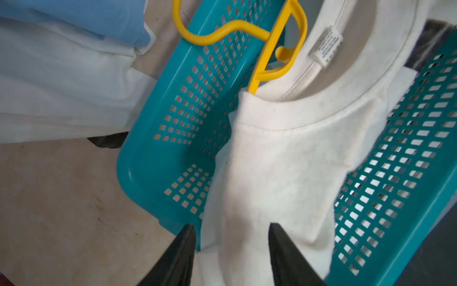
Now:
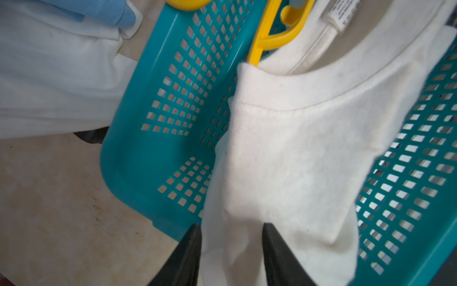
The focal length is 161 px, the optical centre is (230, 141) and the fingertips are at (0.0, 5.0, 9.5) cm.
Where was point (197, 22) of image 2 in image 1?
[206, 51]
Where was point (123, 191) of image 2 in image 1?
[135, 192]
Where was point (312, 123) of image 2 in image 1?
[298, 142]
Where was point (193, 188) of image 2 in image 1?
[194, 192]
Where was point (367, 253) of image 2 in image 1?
[346, 256]
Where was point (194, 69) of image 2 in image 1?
[201, 88]
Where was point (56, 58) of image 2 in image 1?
[77, 71]
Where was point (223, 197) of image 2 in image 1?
[222, 201]
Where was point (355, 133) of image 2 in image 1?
[332, 152]
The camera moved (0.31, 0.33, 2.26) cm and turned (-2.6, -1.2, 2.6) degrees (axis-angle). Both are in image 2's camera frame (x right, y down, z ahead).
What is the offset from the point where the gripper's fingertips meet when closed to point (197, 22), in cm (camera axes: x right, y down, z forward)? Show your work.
Same point in image 1: (206, 51)
Lens distortion: small
With the camera's turn undone = (206, 51) rotated by (2.6, 1.2, -2.6) degrees = (205, 43)
Disparity in y = 43 - 22 = 21 px
Pixels from centre = 43 - 141 = -98 px
Depth = (focal length * move down - pixels from centre * move ahead) / disparity = (161 * 0.33 - (-98) * 2.26) / 21 = (53.13 - (-221.48)) / 21 = 274.61 / 21 = 13.1 cm
Right of the camera ~ -2.7 cm
Down from the camera ~ -9.2 cm
Offset = (right, down, depth) - fingertips = (-2.7, -9.2, 13.1) - (0.0, 5.0, 9.5) = (-2.7, -14.2, 3.6) cm
Is that point where the fingertips would close? no
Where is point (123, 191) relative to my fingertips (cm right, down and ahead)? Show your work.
Same point in image 1: (135, 192)
Lens distortion: small
With the camera's turn undone = (135, 192) rotated by (2.6, 1.2, -2.6) degrees = (143, 188)
Disparity in x = 143 - 123 = 20 px
Pixels from centre = 143 - 230 = -87 px
Depth = (focal length * move right - pixels from centre * move ahead) / disparity = (161 * 0.31 - (-87) * 2.26) / 20 = (49.91 - (-196.62)) / 20 = 246.53 / 20 = 12.3 cm
Right of the camera ~ -8.2 cm
Down from the camera ~ 3.6 cm
Offset = (right, down, depth) - fingertips = (-8.2, 3.6, 12.3) - (0.0, 5.0, 9.5) = (-8.2, -1.4, 2.8) cm
Is that point where the fingertips would close? no
